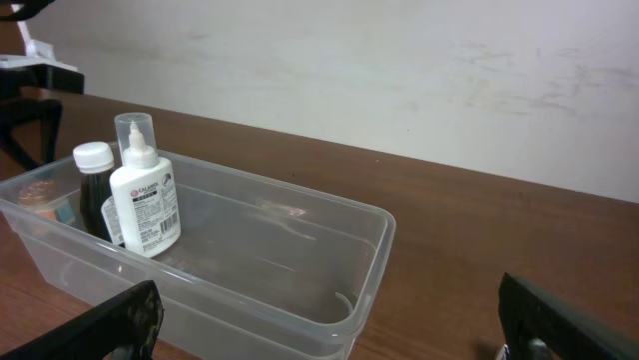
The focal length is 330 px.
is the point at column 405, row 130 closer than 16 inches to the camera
No
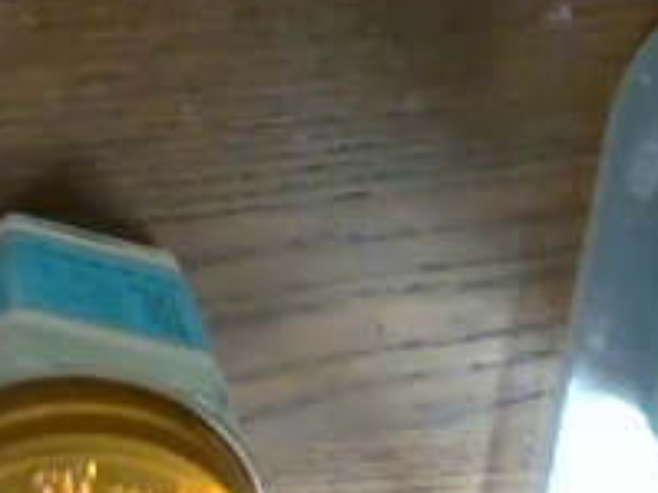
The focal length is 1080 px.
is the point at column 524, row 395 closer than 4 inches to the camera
No
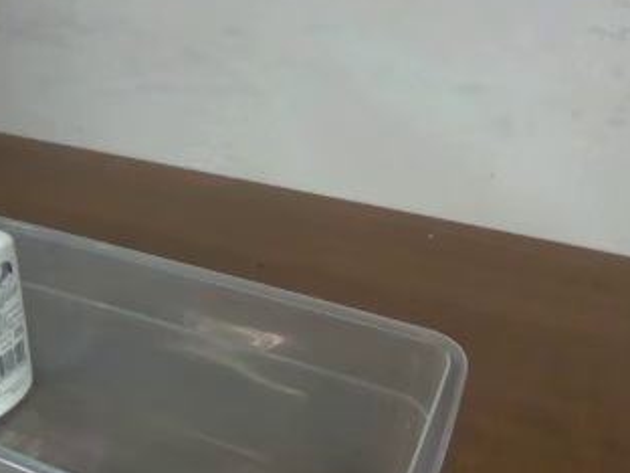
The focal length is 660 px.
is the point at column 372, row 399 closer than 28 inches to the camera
Yes
